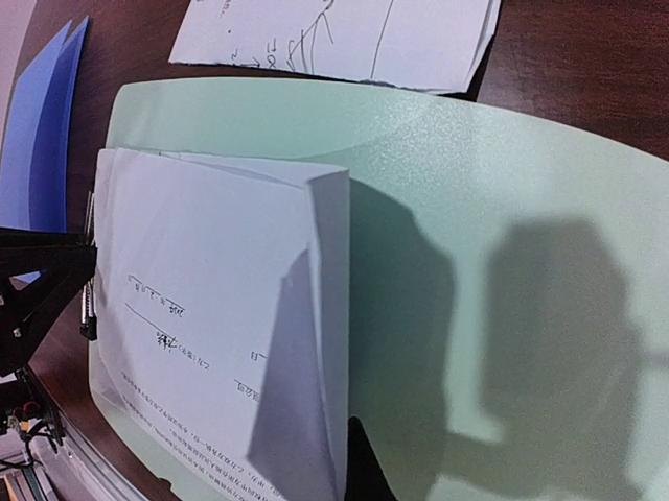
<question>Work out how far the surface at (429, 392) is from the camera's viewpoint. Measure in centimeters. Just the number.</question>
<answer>9.9</answer>
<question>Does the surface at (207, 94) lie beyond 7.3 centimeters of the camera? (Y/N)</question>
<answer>Y.</answer>
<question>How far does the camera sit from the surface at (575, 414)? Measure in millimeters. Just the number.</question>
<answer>79</answer>
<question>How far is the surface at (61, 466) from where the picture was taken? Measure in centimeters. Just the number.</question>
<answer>35.8</answer>
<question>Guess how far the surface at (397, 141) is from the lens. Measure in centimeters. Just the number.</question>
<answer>10.1</answer>
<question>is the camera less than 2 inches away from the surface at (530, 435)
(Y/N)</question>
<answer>N.</answer>
